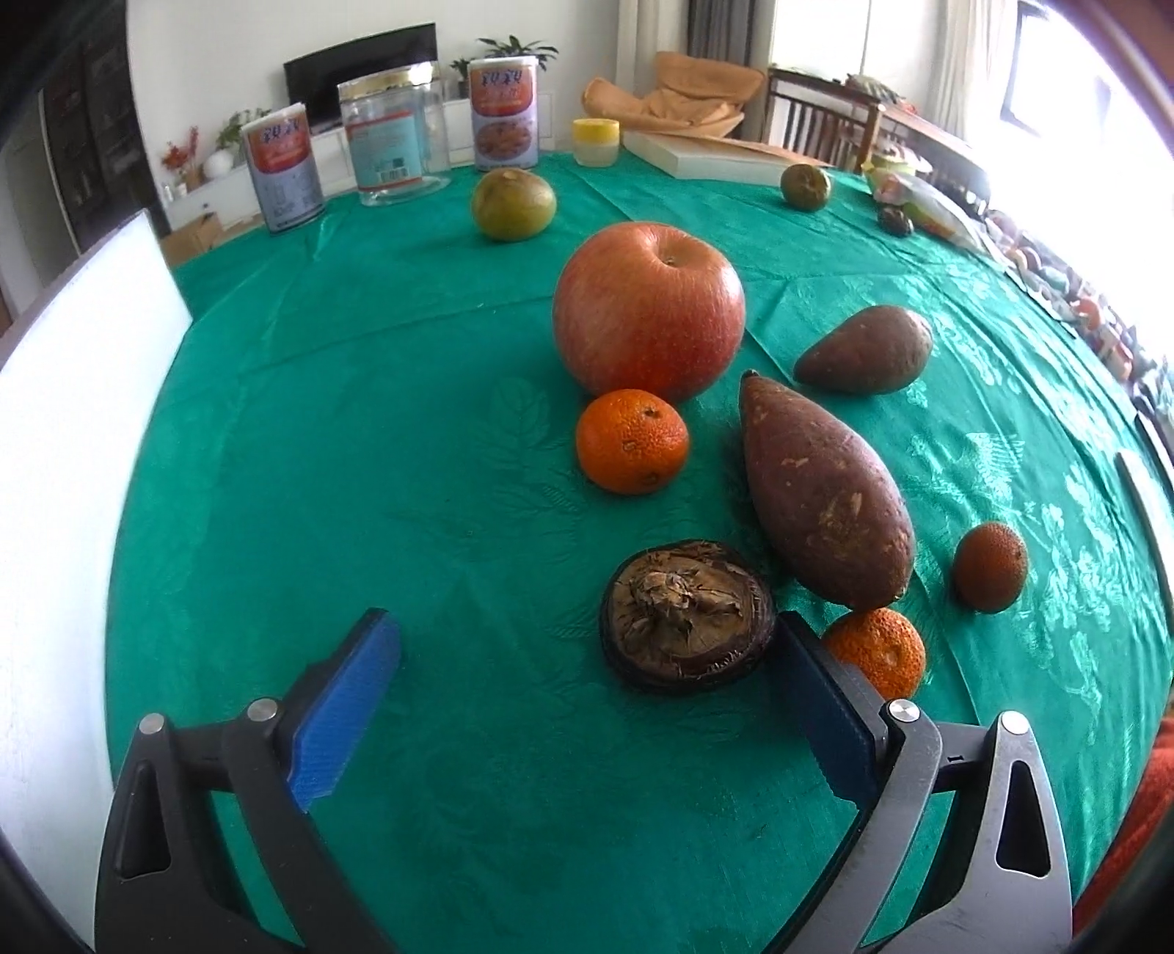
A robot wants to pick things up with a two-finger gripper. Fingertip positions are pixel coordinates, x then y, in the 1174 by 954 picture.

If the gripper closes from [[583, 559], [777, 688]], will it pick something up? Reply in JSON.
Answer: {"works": true}

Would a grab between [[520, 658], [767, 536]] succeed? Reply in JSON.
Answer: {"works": true}

